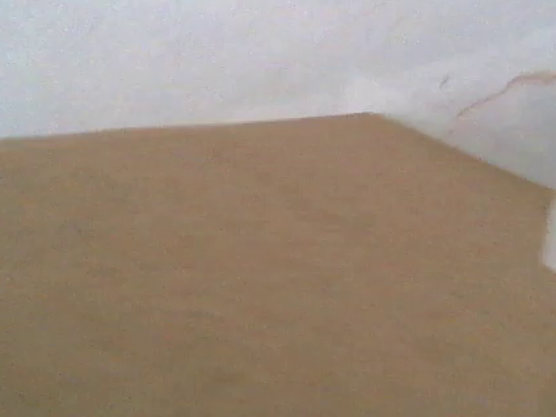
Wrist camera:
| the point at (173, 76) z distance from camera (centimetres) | 16 |
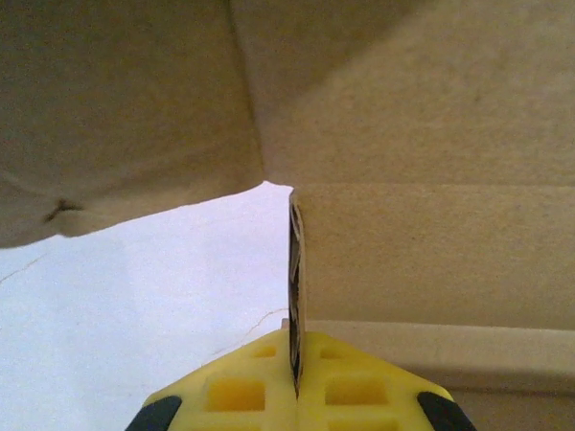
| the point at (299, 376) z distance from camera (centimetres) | 7 |
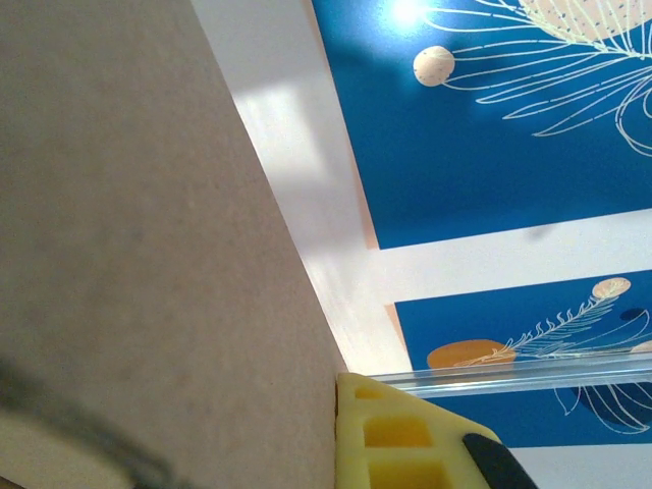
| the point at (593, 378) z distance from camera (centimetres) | 72 |
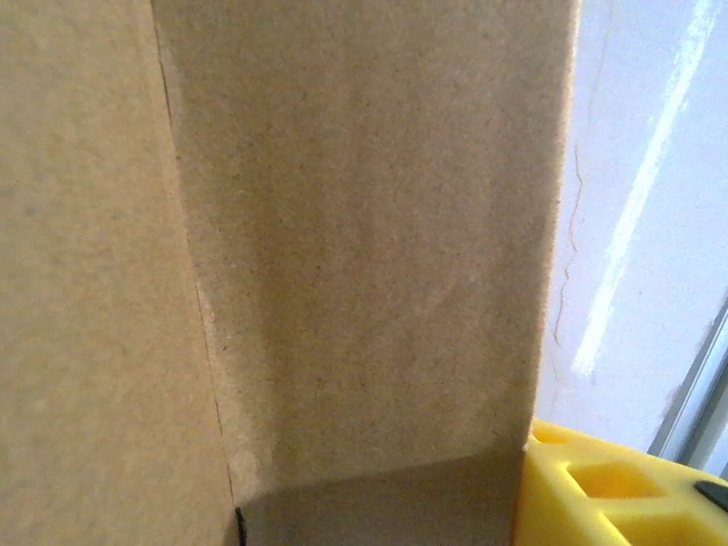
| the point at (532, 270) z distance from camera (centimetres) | 6 |
